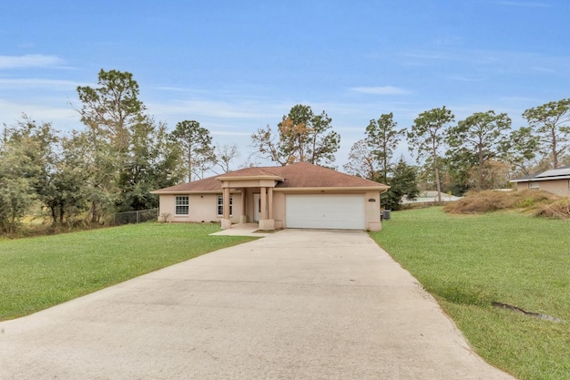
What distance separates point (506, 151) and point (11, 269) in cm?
5159

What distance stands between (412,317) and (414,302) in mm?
715

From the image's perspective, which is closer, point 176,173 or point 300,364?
point 300,364

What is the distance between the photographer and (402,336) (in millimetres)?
3626

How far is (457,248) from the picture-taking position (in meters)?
10.0

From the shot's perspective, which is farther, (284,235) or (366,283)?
(284,235)

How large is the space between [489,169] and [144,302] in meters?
49.9

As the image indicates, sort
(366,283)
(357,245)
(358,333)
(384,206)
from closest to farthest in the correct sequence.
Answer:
(358,333) < (366,283) < (357,245) < (384,206)

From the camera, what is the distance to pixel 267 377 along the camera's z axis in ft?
9.11

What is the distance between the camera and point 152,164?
92.3ft

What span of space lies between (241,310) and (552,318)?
14.3ft

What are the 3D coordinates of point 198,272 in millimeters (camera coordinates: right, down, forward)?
(-2022, 1927, 7070)

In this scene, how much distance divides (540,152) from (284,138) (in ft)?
116

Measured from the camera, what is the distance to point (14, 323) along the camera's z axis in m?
4.15

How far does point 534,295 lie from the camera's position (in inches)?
202

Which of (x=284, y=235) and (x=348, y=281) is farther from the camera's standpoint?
(x=284, y=235)

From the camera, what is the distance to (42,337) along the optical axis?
12.1 ft

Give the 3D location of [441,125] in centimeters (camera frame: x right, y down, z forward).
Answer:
(2231, -923, 4335)

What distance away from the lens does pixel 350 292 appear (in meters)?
5.45

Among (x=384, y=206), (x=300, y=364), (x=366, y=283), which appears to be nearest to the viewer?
(x=300, y=364)

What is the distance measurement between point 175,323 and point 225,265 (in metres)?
3.82

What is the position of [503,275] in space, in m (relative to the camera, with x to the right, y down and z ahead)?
(4.65, 1.82, 6.46)

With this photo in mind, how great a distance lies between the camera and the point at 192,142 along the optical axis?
4008 cm
